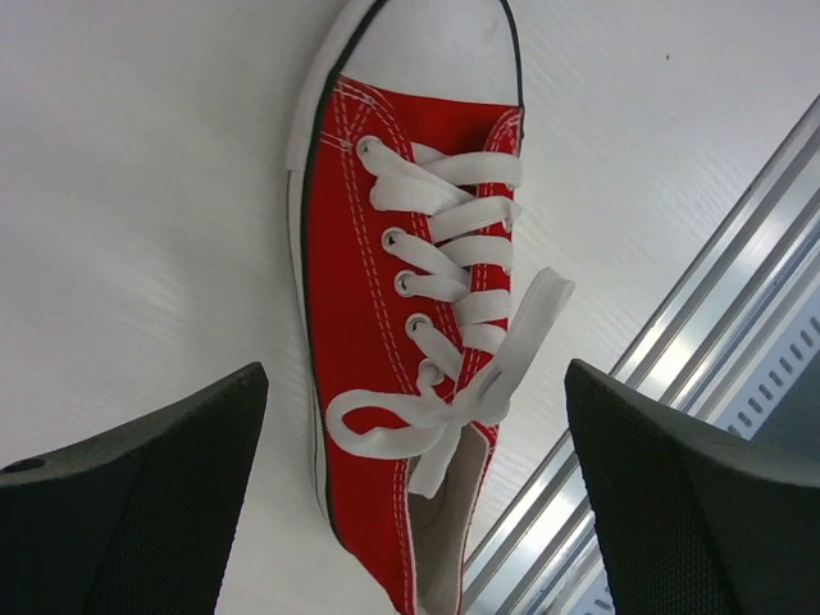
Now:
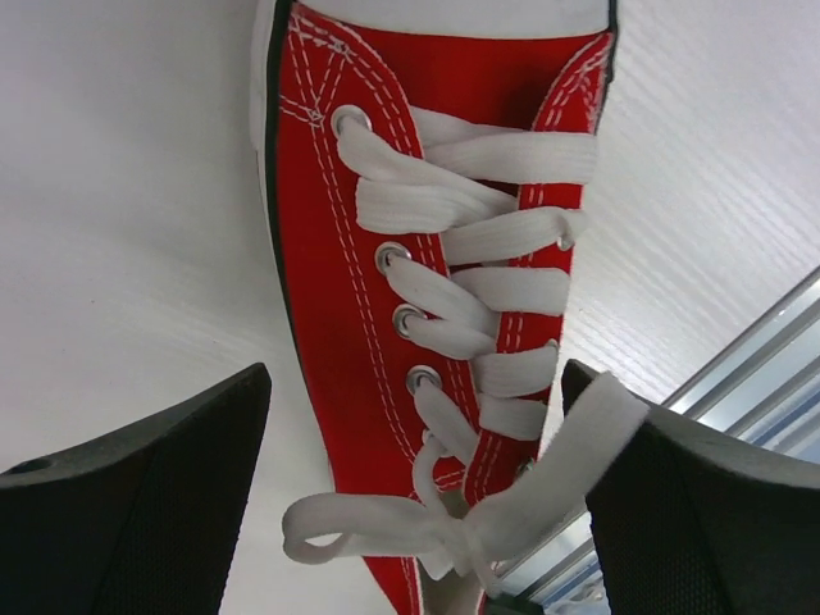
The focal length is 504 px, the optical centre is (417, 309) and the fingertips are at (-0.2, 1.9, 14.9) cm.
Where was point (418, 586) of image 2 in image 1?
[409, 537]
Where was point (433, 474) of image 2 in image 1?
[433, 389]
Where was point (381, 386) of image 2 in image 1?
[385, 335]
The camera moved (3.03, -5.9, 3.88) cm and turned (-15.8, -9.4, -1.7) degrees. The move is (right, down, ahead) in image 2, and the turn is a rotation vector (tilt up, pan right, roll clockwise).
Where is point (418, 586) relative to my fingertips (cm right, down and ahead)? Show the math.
Match in image 1: (409, 537)
Lens distortion: small
With the camera's turn undone = (409, 537) rotated by (15.8, 9.4, 1.7) degrees = (486, 387)
Shift in y = 387 - 586 = -199 px
Pixels from centre = 387 - 309 = 78 px
Depth = (focal length * move down - pixels from centre * move ahead) / shift = (504 * (-5.9) - 78 * 3.88) / (-199) = (-2973.6 - 302.64) / (-199) = -3276.24 / (-199) = 16.5 cm
Right of the camera = (x - centre x) * depth / focal length = (418 - 417) * 16.5 / 504 = 0.0 cm
Down from the camera = (y - centre y) * depth / focal length = (586 - 309) * 16.5 / 504 = 9.1 cm
From the fingertips = (right, down, depth) - fingertips = (0.0, 9.1, 16.5) - (-0.2, 1.9, 14.9) = (0.2, 7.2, 1.6) cm
Would closing now pinch that exact spot? no
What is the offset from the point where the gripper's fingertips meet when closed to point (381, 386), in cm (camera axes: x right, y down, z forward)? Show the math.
Match in image 1: (385, 335)
Lens distortion: small
With the camera's turn undone = (385, 335) rotated by (15.8, 9.4, 1.7) degrees = (470, 194)
Shift in y = 194 - 386 = -192 px
Pixels from centre = 194 - 309 = -115 px
Depth = (focal length * move down - pixels from centre * move ahead) / shift = (504 * (-5.9) - (-115) * 3.88) / (-192) = (-2973.6 - (-446.2)) / (-192) = -2527.4 / (-192) = 13.2 cm
Right of the camera = (x - centre x) * depth / focal length = (381 - 417) * 13.2 / 504 = -0.9 cm
Down from the camera = (y - centre y) * depth / focal length = (386 - 309) * 13.2 / 504 = 2.0 cm
From the fingertips = (right, down, depth) - fingertips = (-0.9, 2.0, 13.2) - (-0.2, 1.9, 14.9) = (-0.7, 0.1, -1.7) cm
Would closing now pinch that exact spot? maybe
